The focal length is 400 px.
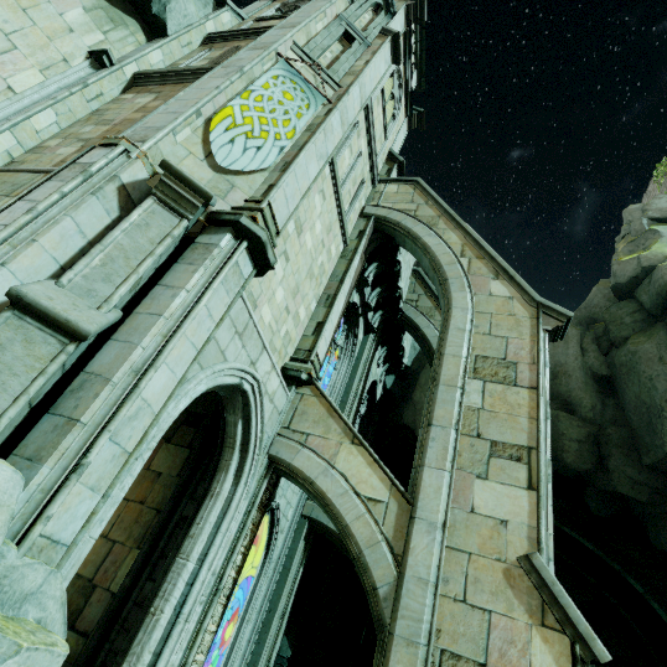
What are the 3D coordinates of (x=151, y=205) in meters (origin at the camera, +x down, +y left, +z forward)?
(-1.79, 2.51, 5.47)

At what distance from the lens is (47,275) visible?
4735 millimetres

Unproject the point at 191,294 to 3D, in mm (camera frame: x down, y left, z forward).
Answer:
(-534, 1897, 5319)

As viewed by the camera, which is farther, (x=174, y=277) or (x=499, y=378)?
(x=499, y=378)

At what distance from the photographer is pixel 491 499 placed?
6.97 metres

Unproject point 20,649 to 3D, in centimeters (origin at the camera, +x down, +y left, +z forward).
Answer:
(232, 230, 304)

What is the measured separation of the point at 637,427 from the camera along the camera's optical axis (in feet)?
51.2

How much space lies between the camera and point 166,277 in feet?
17.9

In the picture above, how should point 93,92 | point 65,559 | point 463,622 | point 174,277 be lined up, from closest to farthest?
point 65,559
point 174,277
point 463,622
point 93,92

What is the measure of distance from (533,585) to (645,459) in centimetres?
1235

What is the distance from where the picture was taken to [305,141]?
7.99 m

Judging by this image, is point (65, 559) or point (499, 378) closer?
point (65, 559)

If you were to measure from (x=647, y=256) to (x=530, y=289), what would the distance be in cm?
1192

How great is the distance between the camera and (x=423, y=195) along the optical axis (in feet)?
44.0

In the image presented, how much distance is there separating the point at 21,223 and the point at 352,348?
10.9 metres

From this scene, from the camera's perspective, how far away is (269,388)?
803cm

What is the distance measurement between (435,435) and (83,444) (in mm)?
5896

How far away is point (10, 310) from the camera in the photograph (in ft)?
12.7

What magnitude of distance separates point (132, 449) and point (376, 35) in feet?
44.6

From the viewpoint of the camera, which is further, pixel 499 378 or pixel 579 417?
pixel 579 417

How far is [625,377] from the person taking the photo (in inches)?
654

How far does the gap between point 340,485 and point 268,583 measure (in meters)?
4.74

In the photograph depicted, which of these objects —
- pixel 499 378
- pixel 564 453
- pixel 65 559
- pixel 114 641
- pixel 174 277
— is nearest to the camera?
pixel 65 559
